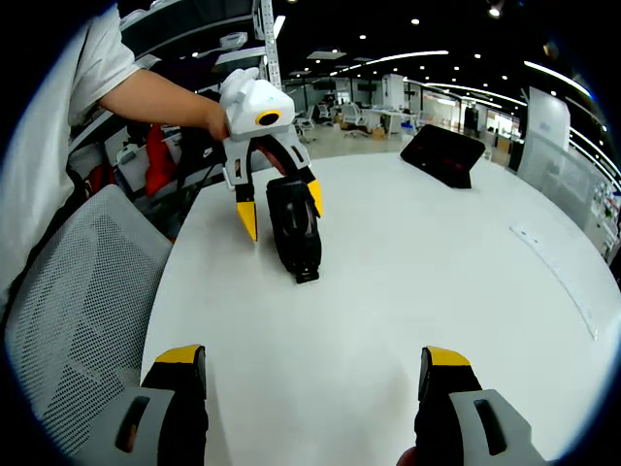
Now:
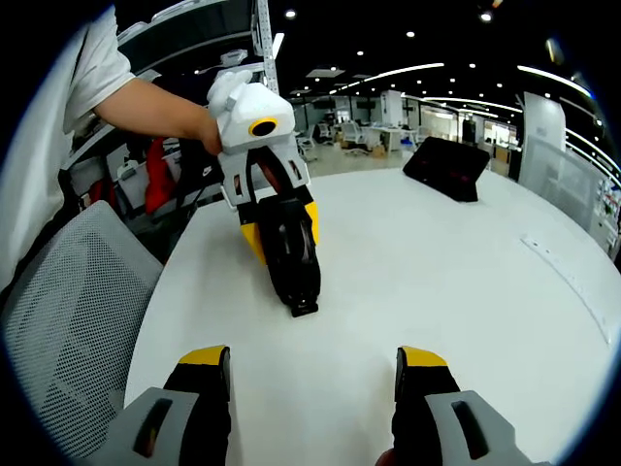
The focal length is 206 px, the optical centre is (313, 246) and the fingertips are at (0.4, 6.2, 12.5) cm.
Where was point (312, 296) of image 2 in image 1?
[313, 265]
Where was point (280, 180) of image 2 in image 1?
[284, 163]
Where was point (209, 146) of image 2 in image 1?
[214, 132]
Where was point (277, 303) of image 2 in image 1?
[282, 271]
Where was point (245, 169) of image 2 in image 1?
[246, 154]
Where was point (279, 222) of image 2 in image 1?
[288, 201]
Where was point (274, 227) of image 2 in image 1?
[280, 205]
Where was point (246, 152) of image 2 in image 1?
[249, 139]
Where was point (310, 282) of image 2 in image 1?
[312, 254]
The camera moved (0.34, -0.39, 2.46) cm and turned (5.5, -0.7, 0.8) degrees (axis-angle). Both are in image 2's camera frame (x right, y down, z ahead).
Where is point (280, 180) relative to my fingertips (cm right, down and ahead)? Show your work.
Match in image 1: (284, 163)
Lens distortion: small
Without the rotation = (284, 163) rotated by (-5.5, 0.7, -0.8) degrees = (286, 186)
Parallax in x = 286 − 280 = 6 px, too small to triangulate
Estimated depth ≈ 22.9 cm
Right of the camera ≈ -3.8 cm
Down from the camera ≈ -7.7 cm
Offset = (right, down, depth) − fingertips = (-3.8, -7.7, 22.9) − (0.4, 6.2, 12.5) = (-4.2, -13.9, 10.4) cm
If I closed now, would that point be between the fingertips? no
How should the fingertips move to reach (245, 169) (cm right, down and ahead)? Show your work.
Match in image 1: (246, 154)
Lens distortion: too large to triangulate
Estimated depth ≈ 20.1 cm
Right of the camera ≈ -7.3 cm
Down from the camera ≈ -8.2 cm
Offset = (right, down, depth) − fingertips = (-7.3, -8.2, 20.1) − (0.4, 6.2, 12.5) = (-7.7, -14.4, 7.6) cm
If I closed now, would that point be between the fingertips? no
